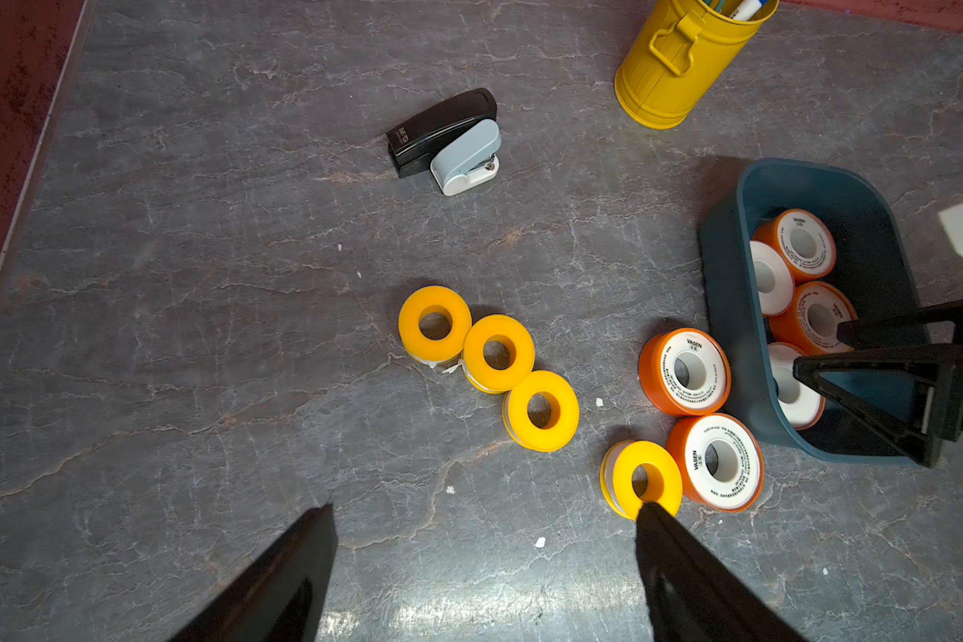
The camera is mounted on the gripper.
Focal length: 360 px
Question: Which half of the frame is the worse place to drop a tool that must not touch the labelled roll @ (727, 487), right or left? Answer in JSON.
Answer: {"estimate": "right"}

Question: If the camera were level and pointing due south, would the labelled roll be toward the west or east? Answer in JSON.
Answer: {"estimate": "west"}

